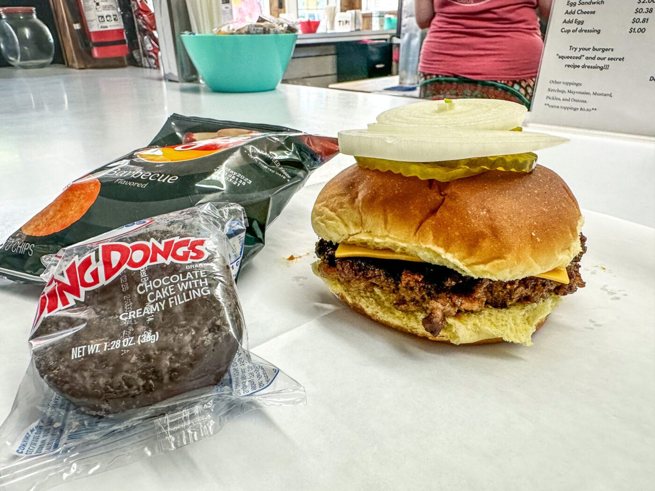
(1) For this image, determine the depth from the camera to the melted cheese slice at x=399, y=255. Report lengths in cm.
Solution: about 23.9 cm
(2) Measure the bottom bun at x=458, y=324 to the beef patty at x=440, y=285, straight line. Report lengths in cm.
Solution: about 1.6 cm
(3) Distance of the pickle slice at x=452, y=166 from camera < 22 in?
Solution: yep
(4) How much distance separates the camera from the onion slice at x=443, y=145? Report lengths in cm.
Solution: about 21.5 cm
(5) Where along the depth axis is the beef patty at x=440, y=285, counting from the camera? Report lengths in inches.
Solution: about 9.2 in
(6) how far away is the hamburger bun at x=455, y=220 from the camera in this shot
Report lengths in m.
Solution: about 0.227 m
